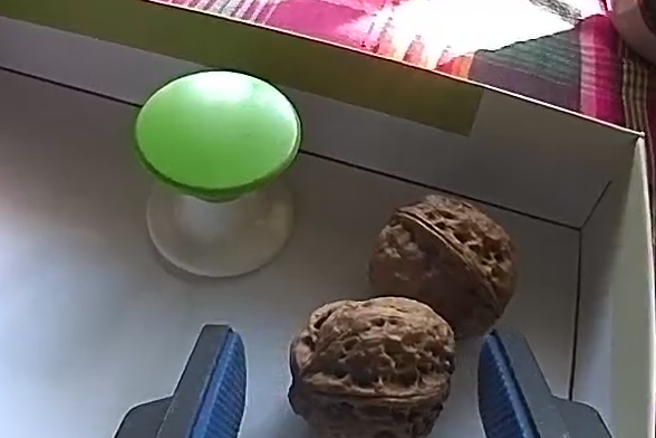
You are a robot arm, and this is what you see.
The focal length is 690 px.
Prompt: Sweeping your gaze down the frame from its upper edge, which would you notice first, the walnut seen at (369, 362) or the green knob?
Response: The green knob.

Prompt: If you pan a magnifier upward starting at the photo's bottom edge, which of the walnut or the green knob does it pass over first?
Response: The walnut.

Prompt: Looking from the camera, should the label 'the green knob is on the left of the walnut' be rejected?
Response: No.

Prompt: If a crop mistakenly cut the green knob out of the photo, which half was removed, left or right?
Response: Left.

